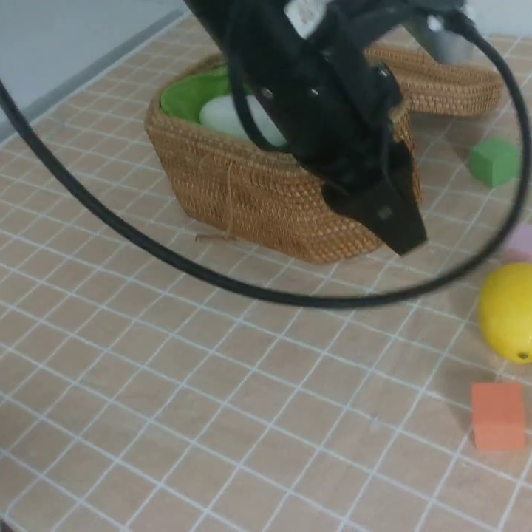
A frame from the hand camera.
**Question:** A caption banner slides in from one edge of the photo. From which edge, top or bottom, must it come to cover the green cube at <493, 159> before the pink cube at <525, 241>?
1. bottom 2. top
**Answer:** 2

**Question:** Starting from the centre of the picture, which direction leads toward the pink cube at <525, 241>, left or right?
1. left 2. right
**Answer:** 2

